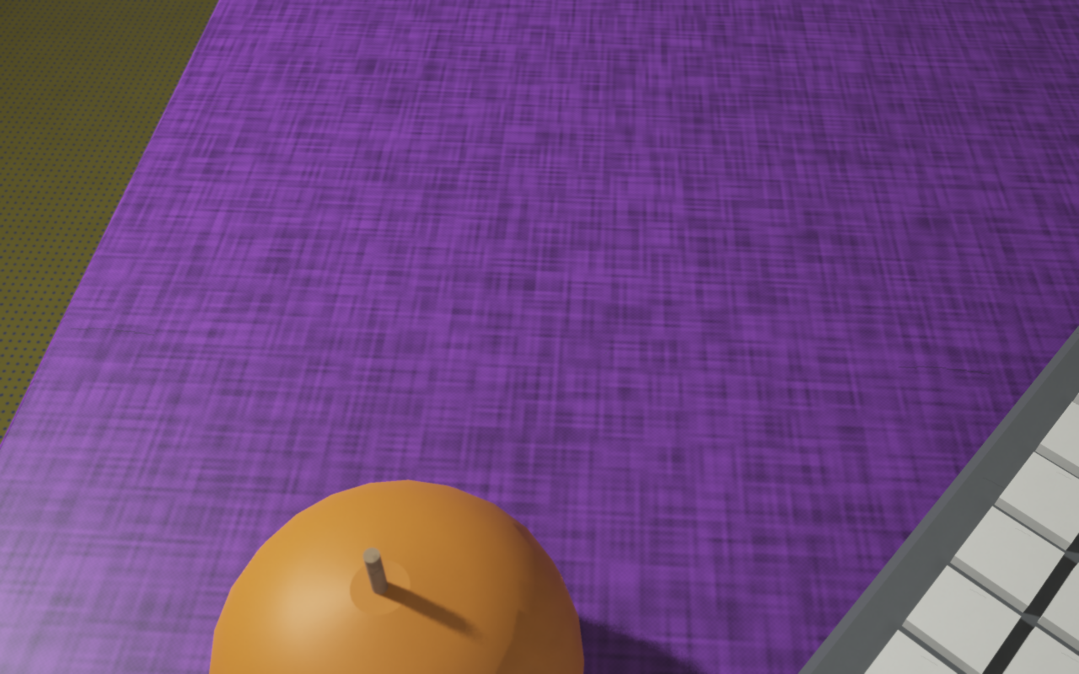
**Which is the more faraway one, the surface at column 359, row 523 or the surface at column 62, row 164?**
the surface at column 62, row 164

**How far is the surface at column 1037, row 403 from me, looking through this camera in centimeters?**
23.4 cm

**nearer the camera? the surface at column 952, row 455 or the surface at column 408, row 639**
the surface at column 408, row 639

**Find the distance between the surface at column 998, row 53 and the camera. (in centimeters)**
34.9 cm

